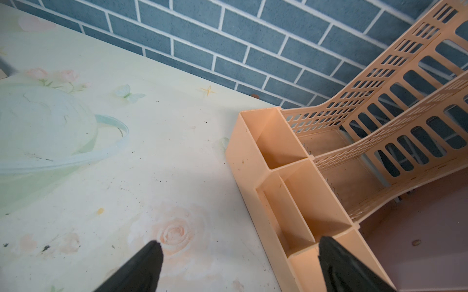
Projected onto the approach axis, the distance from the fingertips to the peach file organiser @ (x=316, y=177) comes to 100 mm.
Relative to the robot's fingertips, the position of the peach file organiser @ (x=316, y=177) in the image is higher.
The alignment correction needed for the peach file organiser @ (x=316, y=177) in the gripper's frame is 92 mm right and 28 mm down.
